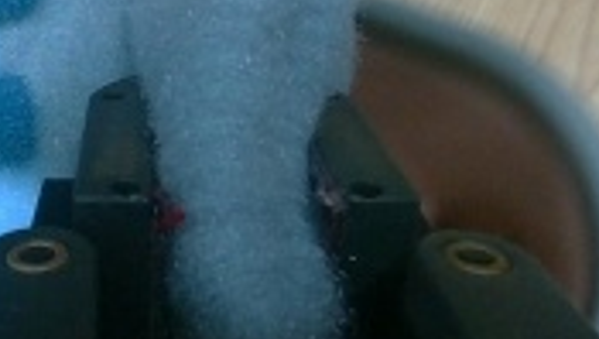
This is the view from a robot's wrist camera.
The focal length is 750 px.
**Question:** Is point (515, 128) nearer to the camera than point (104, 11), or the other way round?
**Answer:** Point (104, 11), by the look of it.

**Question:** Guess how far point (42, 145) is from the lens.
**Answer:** Close to 3.7 in.

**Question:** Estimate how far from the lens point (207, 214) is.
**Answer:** About 3.2 in from the camera.

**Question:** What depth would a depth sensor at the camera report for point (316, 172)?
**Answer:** Depth: 3.4 in.

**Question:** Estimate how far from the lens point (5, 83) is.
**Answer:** 3.7 in or so.

